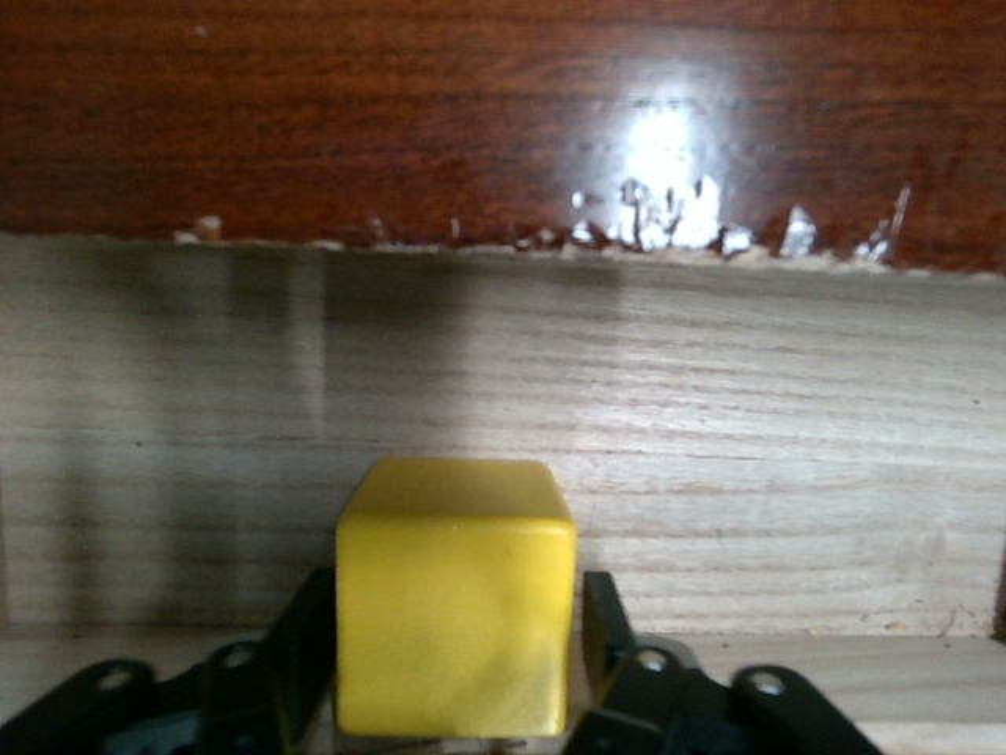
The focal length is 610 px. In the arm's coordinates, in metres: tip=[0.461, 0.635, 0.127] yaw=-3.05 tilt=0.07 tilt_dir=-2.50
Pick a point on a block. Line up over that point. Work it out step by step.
Block: pixel (453, 598)
Spot straight below the gripper: (466, 601)
Gap right in the picture ≈ -0.002 m
Gap up in the picture ≈ 0.018 m
Picture right, in the arm's axes = (cos(yaw), sin(yaw)) = (cos(-3.05), sin(-3.05)) = (-0.996, -0.091)
Picture up, in the arm's axes = (-sin(yaw), cos(yaw)) = (0.091, -0.996)
Move = gap right × picture right + gap up × picture up = -0.002 × (-0.996, -0.091) + 0.018 × (0.091, -0.996) = (0.004, -0.018) m
Target = tip + move = (0.461, 0.635) + (0.004, -0.018) = (0.465, 0.617) m
Distance to move = √(0.004² + (-0.018)²) = 0.018 m
Lined up before moving (within 0.02 m)? 0.018 < 0.02, so yes
